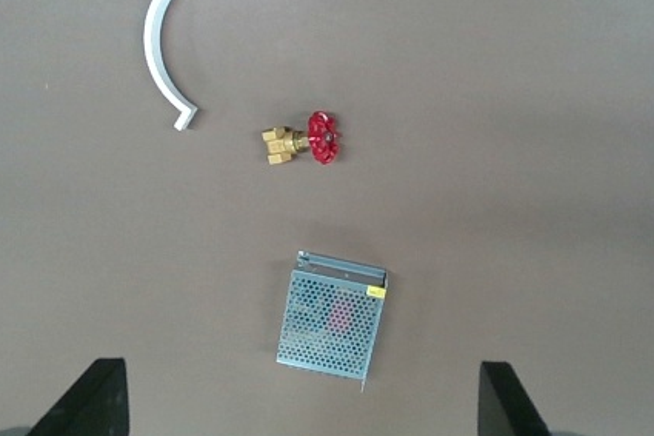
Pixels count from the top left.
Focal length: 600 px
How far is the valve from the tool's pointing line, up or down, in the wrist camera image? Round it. Up: 5 cm
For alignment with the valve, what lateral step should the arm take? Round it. Left: 5 cm
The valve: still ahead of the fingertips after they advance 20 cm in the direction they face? Yes
